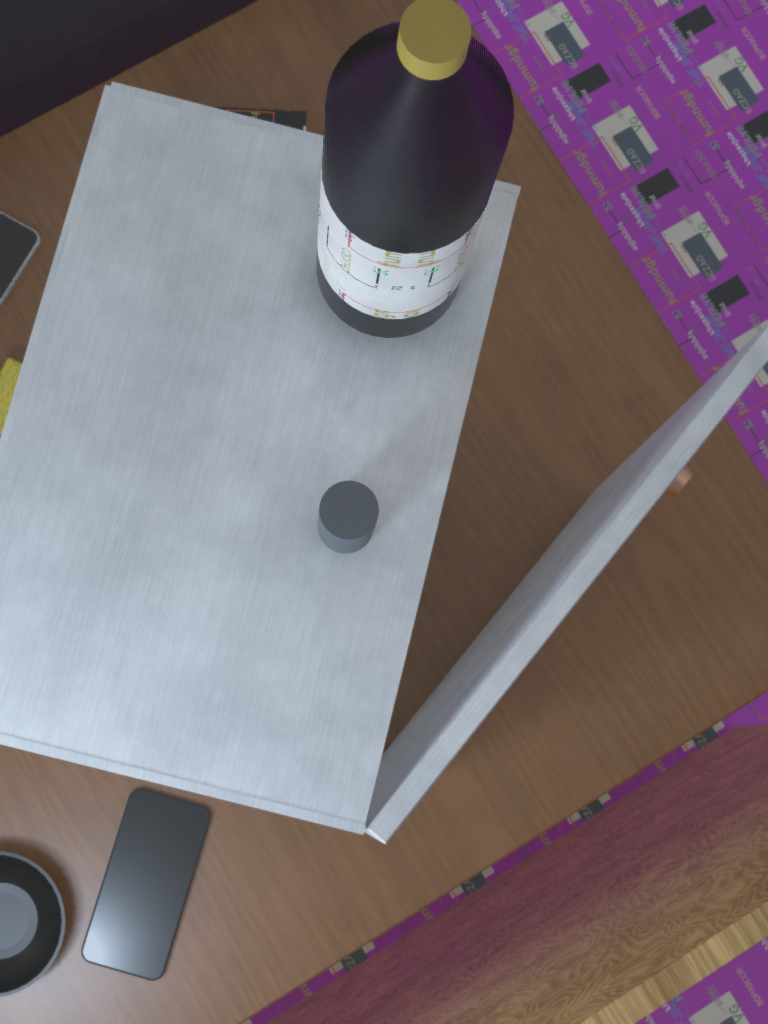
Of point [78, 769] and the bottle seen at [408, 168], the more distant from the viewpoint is point [78, 769].
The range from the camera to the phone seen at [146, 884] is 1.5m.
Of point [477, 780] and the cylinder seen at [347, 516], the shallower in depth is the cylinder seen at [347, 516].
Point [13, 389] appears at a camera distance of 1.5m.
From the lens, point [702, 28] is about 2.4m away.
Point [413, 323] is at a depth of 0.9m.
